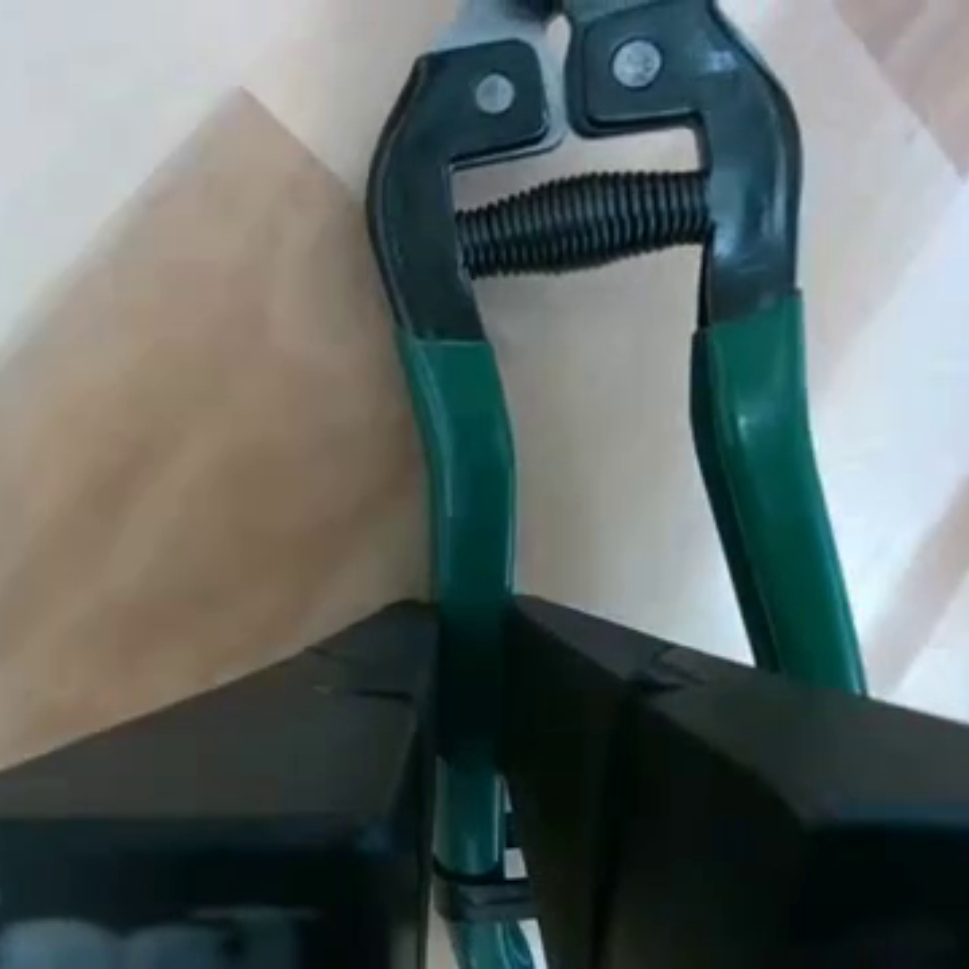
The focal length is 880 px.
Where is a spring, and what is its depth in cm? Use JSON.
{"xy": [585, 222], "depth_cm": 9.3}
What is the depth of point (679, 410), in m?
0.126
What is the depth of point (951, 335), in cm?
14.7
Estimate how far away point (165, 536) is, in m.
0.104
